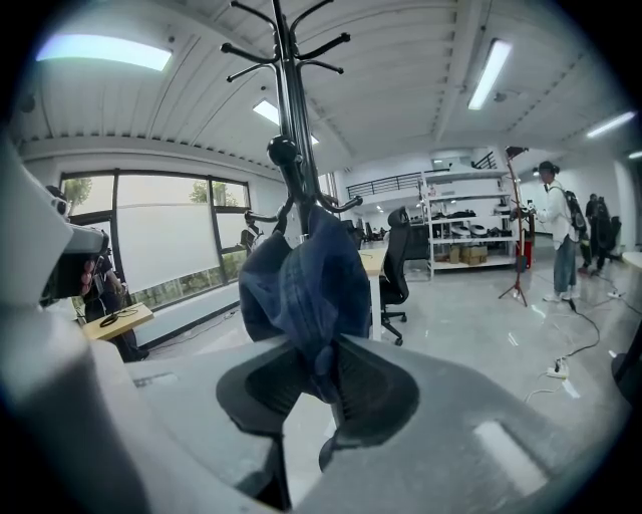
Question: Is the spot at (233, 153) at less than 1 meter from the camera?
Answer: No

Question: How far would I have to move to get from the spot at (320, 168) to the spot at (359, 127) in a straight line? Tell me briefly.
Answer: Just about 1.50 meters.

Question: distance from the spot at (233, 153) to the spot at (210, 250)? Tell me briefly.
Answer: Roughly 1.90 meters in a straight line.

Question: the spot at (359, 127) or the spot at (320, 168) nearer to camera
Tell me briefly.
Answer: Should be the spot at (359, 127).

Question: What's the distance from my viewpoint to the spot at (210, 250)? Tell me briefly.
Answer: It's 2.46 meters away.

